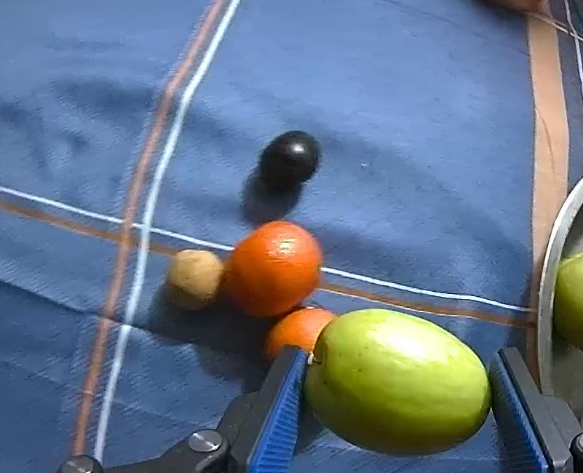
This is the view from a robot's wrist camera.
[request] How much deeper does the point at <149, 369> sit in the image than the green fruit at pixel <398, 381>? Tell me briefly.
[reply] Close to 83 millimeters.
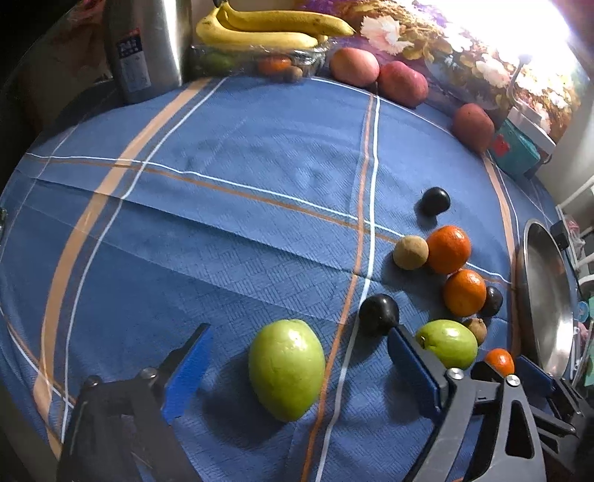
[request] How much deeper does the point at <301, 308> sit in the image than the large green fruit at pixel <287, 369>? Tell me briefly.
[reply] Close to 43 millimeters.
